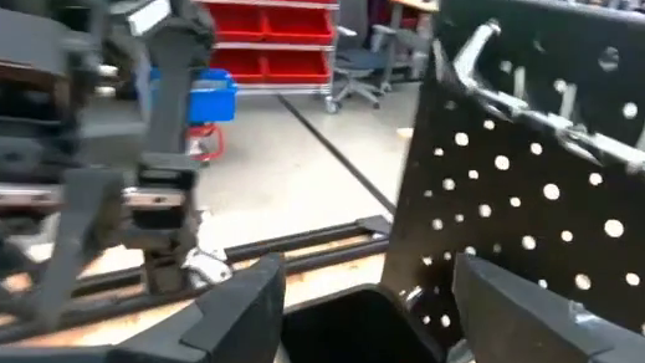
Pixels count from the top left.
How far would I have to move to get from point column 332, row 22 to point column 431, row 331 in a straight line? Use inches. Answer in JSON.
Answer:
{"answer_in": 136.6}
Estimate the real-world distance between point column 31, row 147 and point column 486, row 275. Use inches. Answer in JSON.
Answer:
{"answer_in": 8.8}
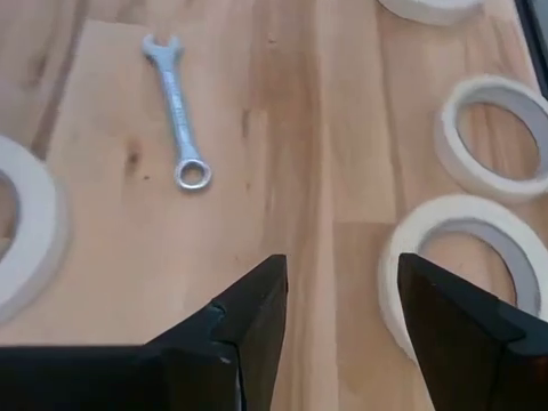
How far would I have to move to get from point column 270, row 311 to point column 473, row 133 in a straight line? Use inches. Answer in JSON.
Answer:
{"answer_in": 10.0}
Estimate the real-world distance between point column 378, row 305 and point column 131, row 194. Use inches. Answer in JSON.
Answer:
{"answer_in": 6.4}
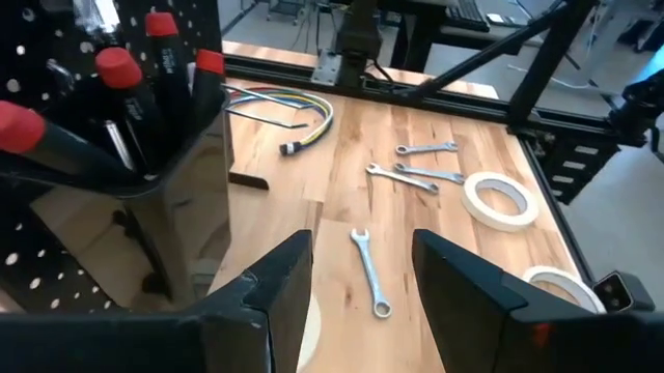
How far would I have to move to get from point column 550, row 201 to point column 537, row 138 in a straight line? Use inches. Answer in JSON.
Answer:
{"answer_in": 8.8}
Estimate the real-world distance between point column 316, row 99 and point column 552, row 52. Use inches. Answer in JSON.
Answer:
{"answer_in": 17.5}
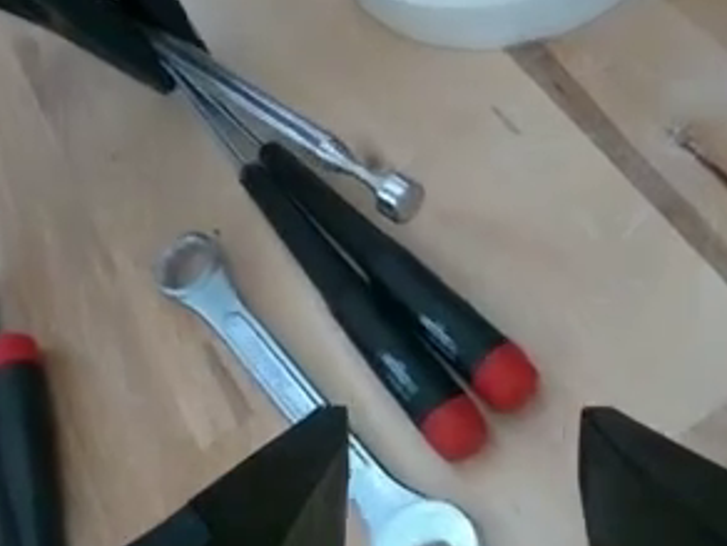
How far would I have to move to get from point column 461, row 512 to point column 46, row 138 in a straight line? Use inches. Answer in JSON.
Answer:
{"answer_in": 7.7}
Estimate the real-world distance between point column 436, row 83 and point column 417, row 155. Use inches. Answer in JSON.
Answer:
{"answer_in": 1.0}
